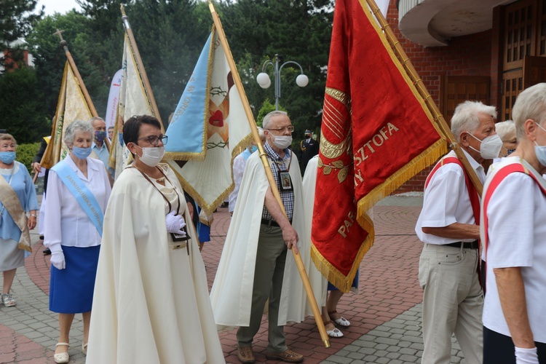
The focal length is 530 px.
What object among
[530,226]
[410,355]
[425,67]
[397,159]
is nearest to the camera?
[530,226]

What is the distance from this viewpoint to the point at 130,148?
360 cm

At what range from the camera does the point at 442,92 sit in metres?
12.3

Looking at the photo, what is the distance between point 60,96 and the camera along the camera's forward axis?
7.82 meters

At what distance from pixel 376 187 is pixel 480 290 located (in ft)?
3.00

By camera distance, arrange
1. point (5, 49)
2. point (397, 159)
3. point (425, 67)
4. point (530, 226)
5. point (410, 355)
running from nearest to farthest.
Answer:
point (530, 226)
point (397, 159)
point (410, 355)
point (425, 67)
point (5, 49)

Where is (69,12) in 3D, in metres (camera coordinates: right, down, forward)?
(-20.28, -16.87, 52.97)

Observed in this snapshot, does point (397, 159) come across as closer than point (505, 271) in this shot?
No

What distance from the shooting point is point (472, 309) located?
335 cm

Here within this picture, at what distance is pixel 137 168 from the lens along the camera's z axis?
3564 millimetres

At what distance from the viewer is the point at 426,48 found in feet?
48.6

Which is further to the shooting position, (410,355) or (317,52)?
(317,52)

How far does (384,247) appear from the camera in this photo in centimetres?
918

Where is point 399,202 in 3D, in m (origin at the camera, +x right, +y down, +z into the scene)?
(3.62, 0.57, 15.22)

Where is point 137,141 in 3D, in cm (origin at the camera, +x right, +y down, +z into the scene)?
(-91, -27, 358)

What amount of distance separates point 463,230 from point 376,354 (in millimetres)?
1849

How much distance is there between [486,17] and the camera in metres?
12.1

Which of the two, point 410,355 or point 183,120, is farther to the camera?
point 183,120

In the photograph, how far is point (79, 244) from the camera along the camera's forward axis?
4586 mm

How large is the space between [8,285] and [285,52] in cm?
2772

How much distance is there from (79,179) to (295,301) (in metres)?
2.19

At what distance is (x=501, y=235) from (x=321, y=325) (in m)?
1.87

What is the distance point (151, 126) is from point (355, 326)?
2.97 m
